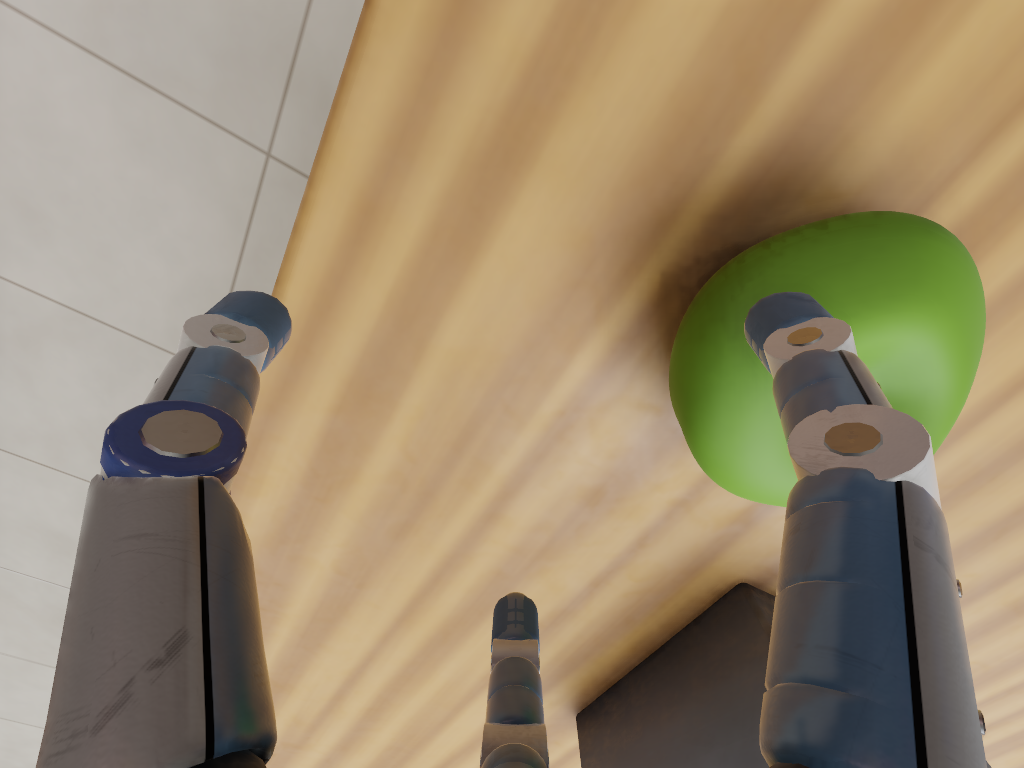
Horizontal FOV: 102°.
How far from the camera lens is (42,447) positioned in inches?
49.69

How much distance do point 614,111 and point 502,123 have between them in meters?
0.047

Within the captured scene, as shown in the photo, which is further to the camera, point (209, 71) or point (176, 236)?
point (176, 236)

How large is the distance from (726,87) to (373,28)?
144mm

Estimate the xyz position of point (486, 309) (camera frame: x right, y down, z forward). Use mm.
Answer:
(-13, -38, 213)

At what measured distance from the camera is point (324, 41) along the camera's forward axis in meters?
0.814

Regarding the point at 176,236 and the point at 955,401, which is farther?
the point at 176,236

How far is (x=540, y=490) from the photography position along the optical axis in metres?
0.267

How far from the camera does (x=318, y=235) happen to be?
198 millimetres

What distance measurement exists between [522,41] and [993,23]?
0.598 feet

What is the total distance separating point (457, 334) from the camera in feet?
0.720

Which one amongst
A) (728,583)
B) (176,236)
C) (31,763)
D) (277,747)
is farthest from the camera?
(31,763)

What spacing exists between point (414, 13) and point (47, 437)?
176.4cm

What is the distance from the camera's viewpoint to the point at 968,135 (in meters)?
0.177

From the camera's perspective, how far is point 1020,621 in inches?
12.72

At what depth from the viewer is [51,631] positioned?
167.4cm

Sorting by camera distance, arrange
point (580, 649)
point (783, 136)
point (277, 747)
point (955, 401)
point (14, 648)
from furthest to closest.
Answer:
point (14, 648) → point (277, 747) → point (580, 649) → point (783, 136) → point (955, 401)

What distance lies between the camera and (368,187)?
0.617ft

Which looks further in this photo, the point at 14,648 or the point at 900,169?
the point at 14,648

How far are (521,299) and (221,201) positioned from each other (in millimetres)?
1062

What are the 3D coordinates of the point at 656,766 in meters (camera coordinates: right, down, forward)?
(0.103, 0.272, 0.295)

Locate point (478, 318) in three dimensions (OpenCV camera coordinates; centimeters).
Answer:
(-1.7, -3.4, 21.5)

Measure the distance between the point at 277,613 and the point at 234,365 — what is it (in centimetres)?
32.9
